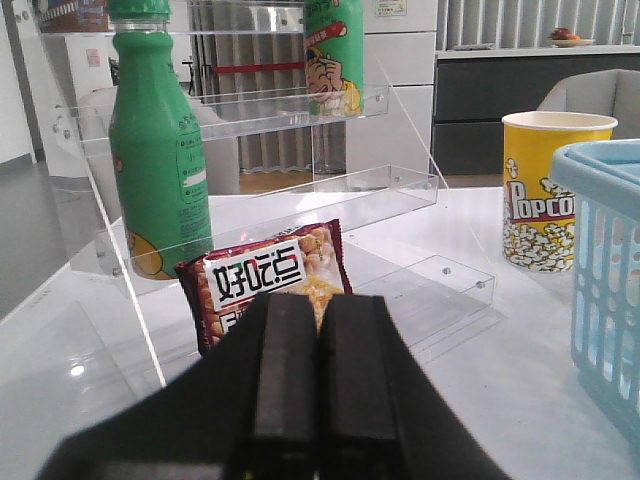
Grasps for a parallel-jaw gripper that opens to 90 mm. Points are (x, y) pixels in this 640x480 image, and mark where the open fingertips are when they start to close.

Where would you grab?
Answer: [[469, 297], [497, 294]]

